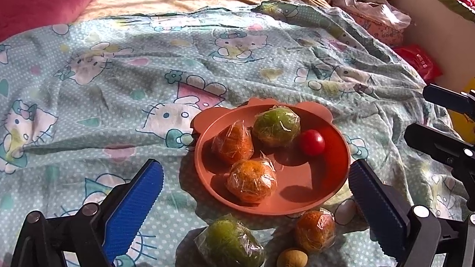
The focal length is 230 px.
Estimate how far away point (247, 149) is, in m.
0.216
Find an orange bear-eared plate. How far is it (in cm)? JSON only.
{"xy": [303, 186], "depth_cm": 21.8}
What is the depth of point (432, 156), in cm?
11.1
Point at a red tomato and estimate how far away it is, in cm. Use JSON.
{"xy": [312, 142], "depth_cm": 23.7}
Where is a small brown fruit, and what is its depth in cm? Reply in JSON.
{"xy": [292, 262], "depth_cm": 15.0}
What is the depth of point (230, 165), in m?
0.216
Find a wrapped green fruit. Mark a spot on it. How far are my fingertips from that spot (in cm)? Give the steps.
Where the fingertips would meet: pixel (253, 160), depth ≈ 13.1 cm
Wrapped green fruit: pixel (276, 121), depth ≈ 23.2 cm
Ahead = object depth - fingertip depth = 23.2 - 13.1 = 10.1 cm
Right of the fingertips ≈ 2.3 cm
Down from the fingertips ≈ -1.3 cm
Distance = √(ahead² + right² + down²) = √(10.1² + 2.3² + (-1.3)²) = 10.4 cm
